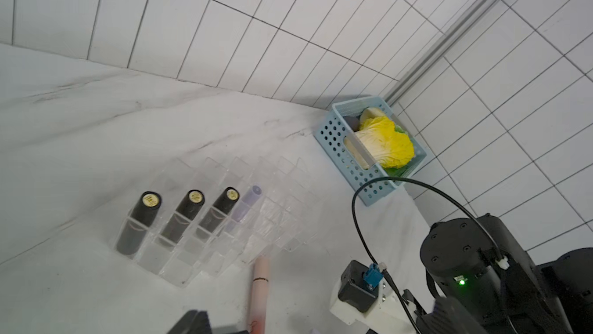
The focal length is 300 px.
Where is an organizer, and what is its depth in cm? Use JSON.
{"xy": [276, 220], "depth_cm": 44.3}
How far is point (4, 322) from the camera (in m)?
0.223
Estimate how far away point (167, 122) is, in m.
0.427
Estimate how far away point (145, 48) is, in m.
0.458
